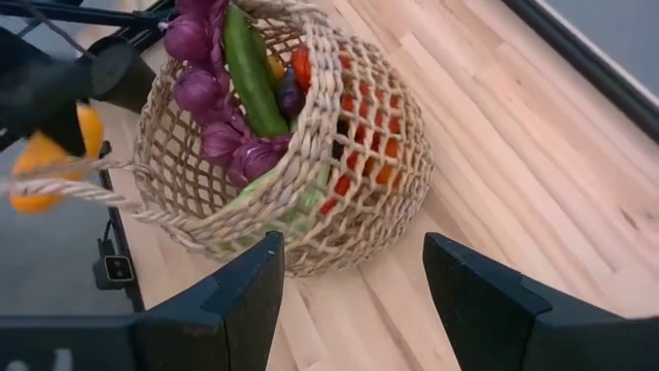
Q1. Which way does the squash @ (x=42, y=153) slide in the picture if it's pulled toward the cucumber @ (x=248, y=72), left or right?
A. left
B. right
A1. B

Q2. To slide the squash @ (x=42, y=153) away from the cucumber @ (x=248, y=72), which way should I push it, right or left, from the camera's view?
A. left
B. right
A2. A

